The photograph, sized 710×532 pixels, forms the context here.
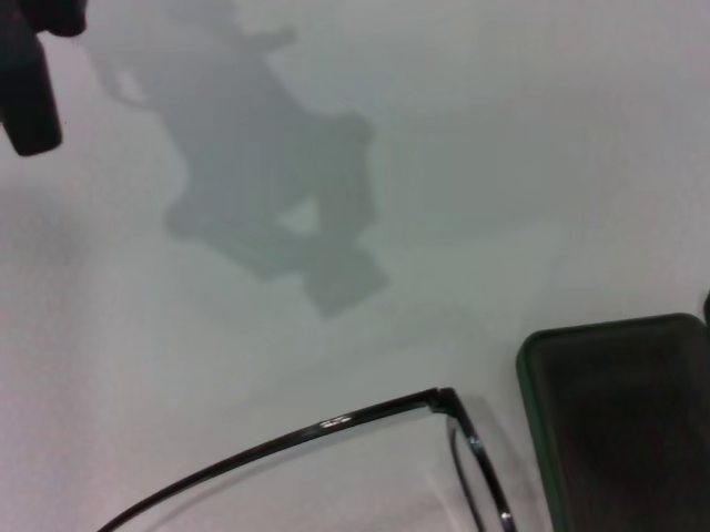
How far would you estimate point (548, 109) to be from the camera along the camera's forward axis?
0.875ft

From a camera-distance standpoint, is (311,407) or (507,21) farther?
(507,21)

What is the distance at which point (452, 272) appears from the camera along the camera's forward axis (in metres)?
0.234

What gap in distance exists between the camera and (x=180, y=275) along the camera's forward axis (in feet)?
0.755

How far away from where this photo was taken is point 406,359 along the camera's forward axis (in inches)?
8.68

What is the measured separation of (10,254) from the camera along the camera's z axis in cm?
23.4

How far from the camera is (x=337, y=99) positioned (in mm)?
261

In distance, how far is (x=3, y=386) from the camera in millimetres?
215

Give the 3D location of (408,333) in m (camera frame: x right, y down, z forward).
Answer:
(0.015, 0.022, 0.224)

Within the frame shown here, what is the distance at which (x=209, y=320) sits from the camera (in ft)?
0.735

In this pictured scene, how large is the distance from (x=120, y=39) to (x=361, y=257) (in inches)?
5.32

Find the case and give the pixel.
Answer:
[621, 421]

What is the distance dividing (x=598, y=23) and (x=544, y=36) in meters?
0.024

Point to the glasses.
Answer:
(443, 400)

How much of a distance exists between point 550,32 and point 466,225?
3.97 inches

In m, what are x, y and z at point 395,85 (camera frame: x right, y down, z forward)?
(0.013, -0.072, 0.266)

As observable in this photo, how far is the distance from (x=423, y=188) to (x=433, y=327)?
0.177 ft
